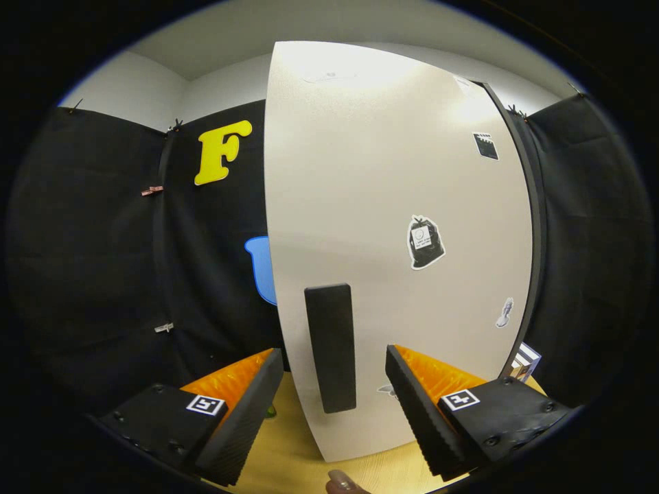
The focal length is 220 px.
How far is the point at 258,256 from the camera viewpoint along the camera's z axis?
69.5 cm

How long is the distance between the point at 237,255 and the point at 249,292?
0.490ft

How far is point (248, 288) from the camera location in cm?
71.7

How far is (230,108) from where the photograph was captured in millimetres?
720

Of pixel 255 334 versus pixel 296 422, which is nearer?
pixel 296 422

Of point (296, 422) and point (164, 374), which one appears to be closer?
point (296, 422)

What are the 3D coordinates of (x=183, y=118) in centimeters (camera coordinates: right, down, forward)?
(-70.3, -72.5, 73.3)

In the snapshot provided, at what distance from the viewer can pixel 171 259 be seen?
2.328 ft

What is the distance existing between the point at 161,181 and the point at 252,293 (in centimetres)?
66.1

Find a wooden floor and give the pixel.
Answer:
(285, 446)

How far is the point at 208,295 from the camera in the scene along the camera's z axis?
2.363 feet

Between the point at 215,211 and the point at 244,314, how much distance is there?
0.428 m

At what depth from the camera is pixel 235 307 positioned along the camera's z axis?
71.7 cm

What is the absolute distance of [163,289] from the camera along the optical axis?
0.687m

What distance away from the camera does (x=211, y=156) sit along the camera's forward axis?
0.709 metres

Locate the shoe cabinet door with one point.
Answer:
[395,226]

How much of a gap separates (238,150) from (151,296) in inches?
27.99

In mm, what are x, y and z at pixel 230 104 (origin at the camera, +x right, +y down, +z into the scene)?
(-432, -724, 723)
